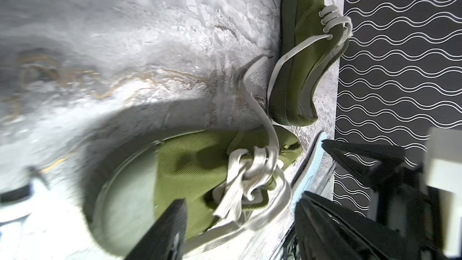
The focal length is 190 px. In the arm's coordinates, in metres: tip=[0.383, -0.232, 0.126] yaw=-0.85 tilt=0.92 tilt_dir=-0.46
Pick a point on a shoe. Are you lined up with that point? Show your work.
Shoe: at (186, 166)
Going straight down, the gripper lands at: (157, 160)
Error right in the image ≈ 0.018 m
Error up in the image ≈ -0.009 m
Image right, in the arm's axes = (cos(yaw), sin(yaw)) = (cos(-0.85), sin(-0.85)) = (0.660, -0.751)
Image up, in the arm's axes = (-sin(yaw), cos(yaw)) = (0.751, 0.660)
Move = error right * image right + error up * image up = 0.018 * (0.660, -0.751) + (-0.009) * (0.751, 0.660) = (0.005, -0.019) m
Target = tip + move = (0.383, -0.232) + (0.005, -0.019) = (0.388, -0.251) m
Length of the move = sqrt(0.005^2 + (-0.019)^2) = 0.01965 m
Lined up (within 0.02 m)? 0.01965 < 0.02, so yes
